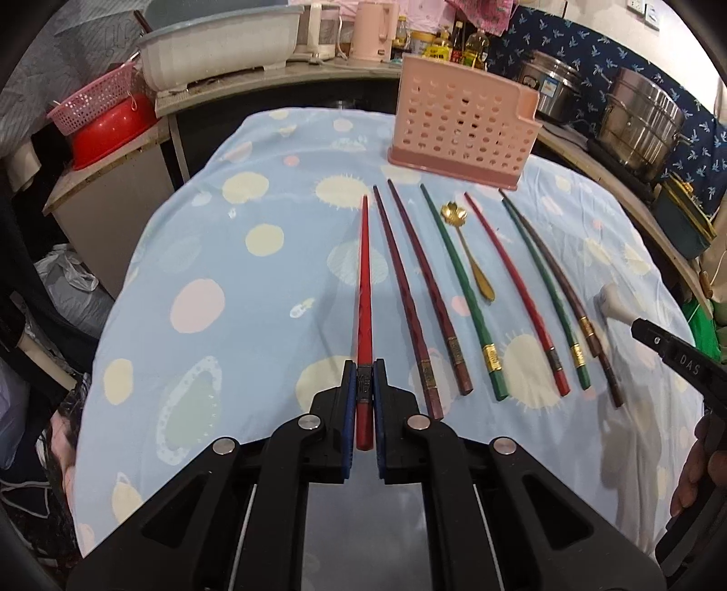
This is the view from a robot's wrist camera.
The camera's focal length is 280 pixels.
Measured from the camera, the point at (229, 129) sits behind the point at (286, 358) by 0.37 m.
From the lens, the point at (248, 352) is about 0.16 m away.
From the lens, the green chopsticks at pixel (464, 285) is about 0.21 m away.
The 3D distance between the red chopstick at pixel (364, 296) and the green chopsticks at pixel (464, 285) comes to 0.09 m.
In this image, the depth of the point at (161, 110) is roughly 0.33 m.
